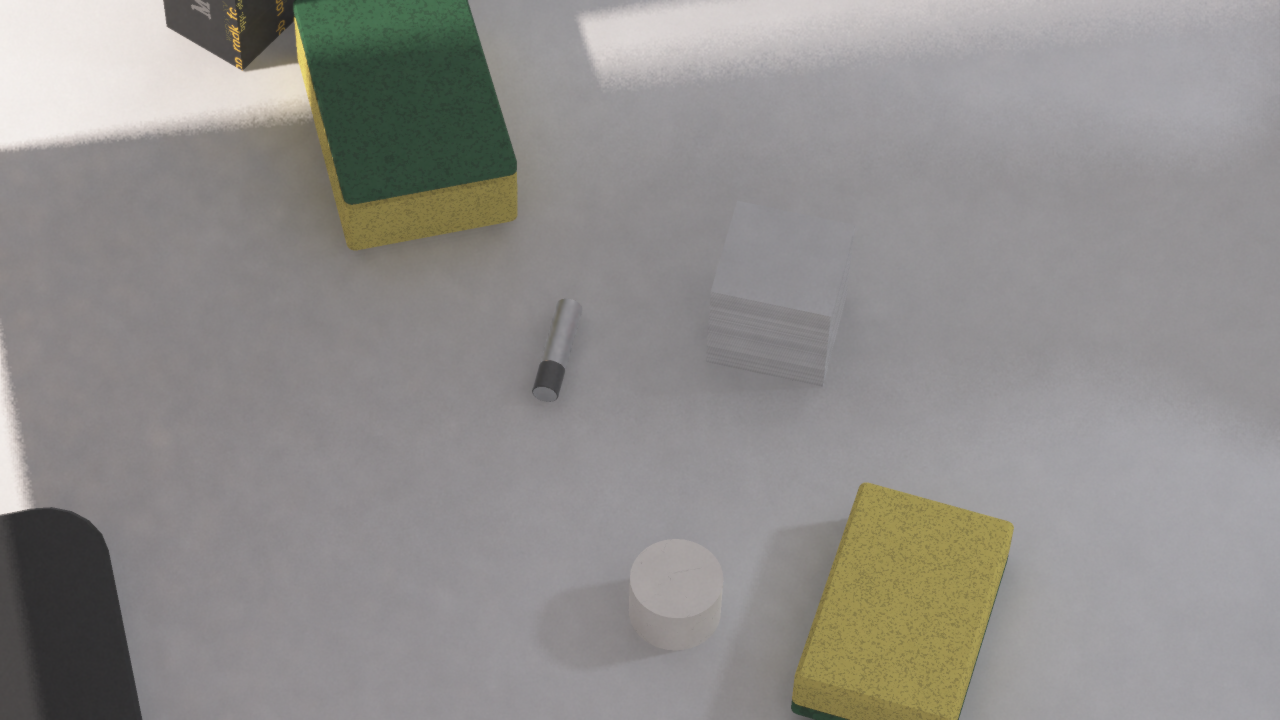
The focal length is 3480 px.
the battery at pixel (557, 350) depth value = 136 cm.
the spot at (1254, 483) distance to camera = 134 cm.
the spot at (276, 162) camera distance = 142 cm.
